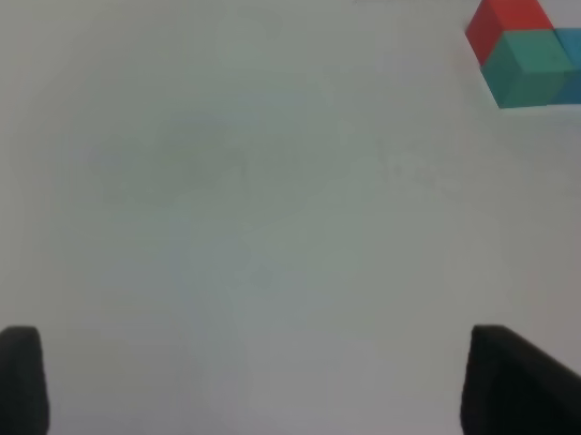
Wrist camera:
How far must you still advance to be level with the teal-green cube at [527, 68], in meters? approx. 0.350 meters
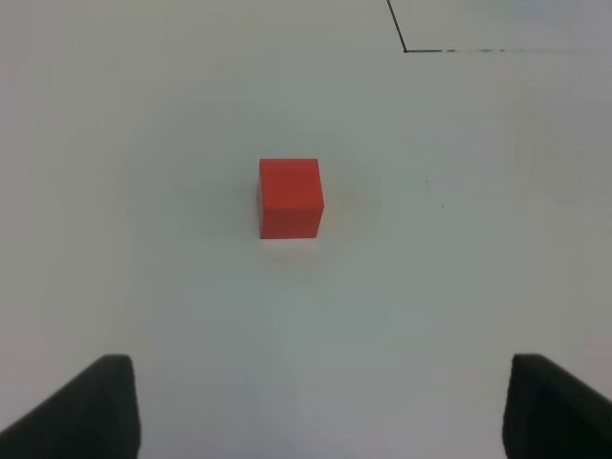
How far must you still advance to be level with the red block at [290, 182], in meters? approx. 0.259 meters
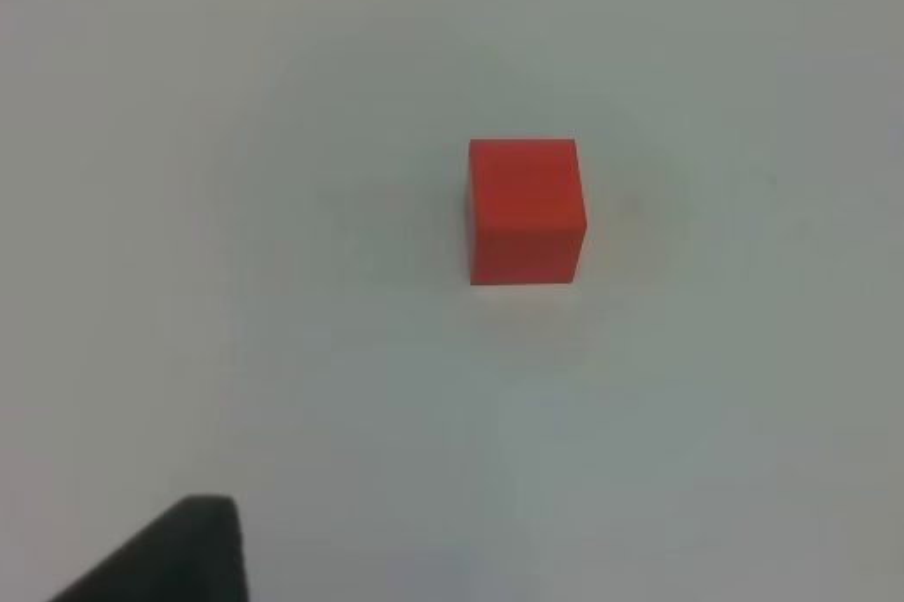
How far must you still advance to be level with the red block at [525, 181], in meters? approx. 0.259 meters
